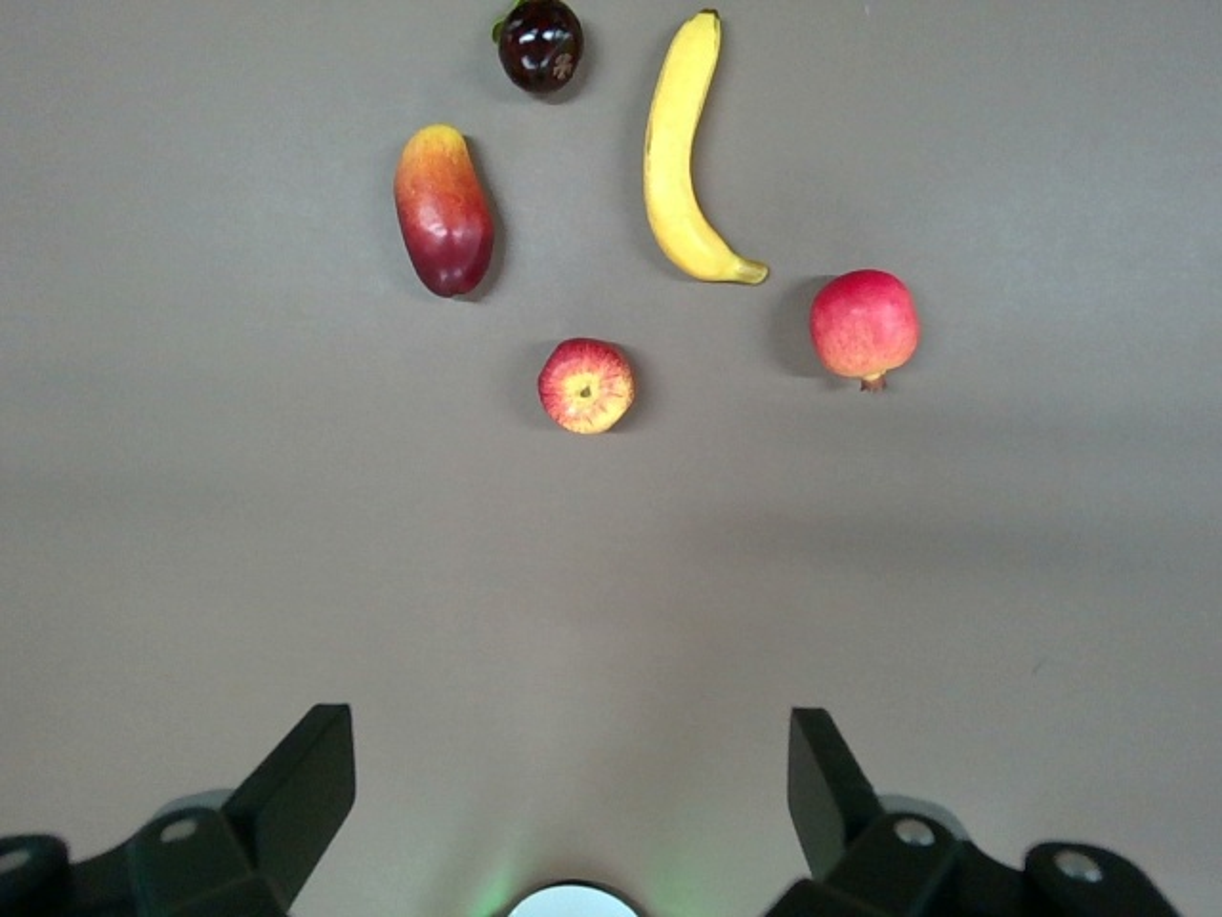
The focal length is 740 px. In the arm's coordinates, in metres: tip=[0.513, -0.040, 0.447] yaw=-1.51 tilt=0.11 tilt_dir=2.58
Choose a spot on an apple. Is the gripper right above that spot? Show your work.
Apple: at (587, 390)
Where the gripper would land: (640, 443)
Error right in the picture ≈ -0.036 m
Error up in the picture ≈ 0.049 m
Picture right, in the arm's axes = (cos(yaw), sin(yaw)) = (cos(-1.51), sin(-1.51)) = (0.061, -0.998)
Picture up, in the arm's axes = (-sin(yaw), cos(yaw)) = (0.998, 0.061)
Move = error right × picture right + error up × picture up = -0.036 × (0.061, -0.998) + 0.049 × (0.998, 0.061) = (0.047, 0.039) m
Target = tip + move = (0.513, -0.040) + (0.047, 0.039) = (0.560, -0.001) m
Length of the move = √(0.047² + 0.039²) = 0.061 m
Lined up (within 0.02 m)? 0.061 ≥ 0.02, so no
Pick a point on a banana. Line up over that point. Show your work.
Banana: at (680, 228)
Where the gripper would land: (640, 443)
Error right in the picture ≈ 0.033 m
Error up in the picture ≈ 0.164 m
Picture right, in the arm's axes = (cos(yaw), sin(yaw)) = (cos(-1.51), sin(-1.51)) = (0.061, -0.998)
Picture up, in the arm's axes = (-sin(yaw), cos(yaw)) = (0.998, 0.061)
Move = error right × picture right + error up × picture up = 0.033 × (0.061, -0.998) + 0.164 × (0.998, 0.061) = (0.166, -0.023) m
Target = tip + move = (0.513, -0.040) + (0.166, -0.023) = (0.679, -0.063) m
Length of the move = √(0.166² + (-0.023)²) = 0.168 m
Lined up already (within 0.02 m)? 0.168 ≥ 0.02, so no
